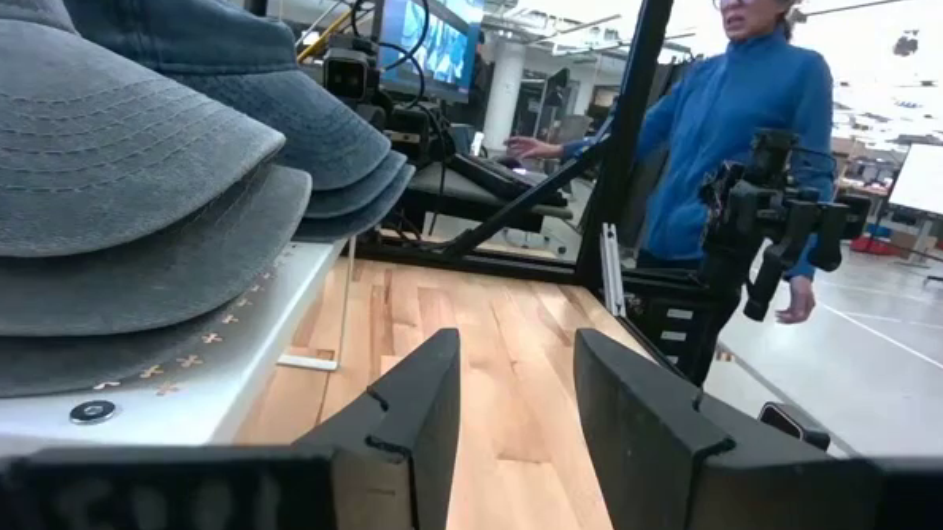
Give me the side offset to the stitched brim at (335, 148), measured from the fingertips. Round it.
Best guess: 10 cm left.
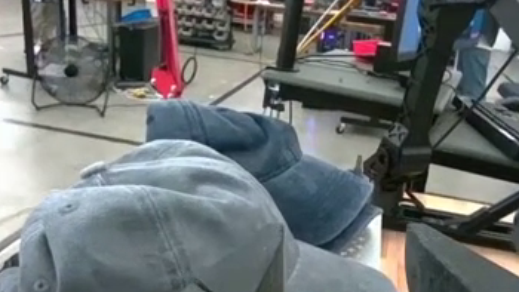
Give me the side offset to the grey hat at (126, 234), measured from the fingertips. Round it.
Best guess: 9 cm left.
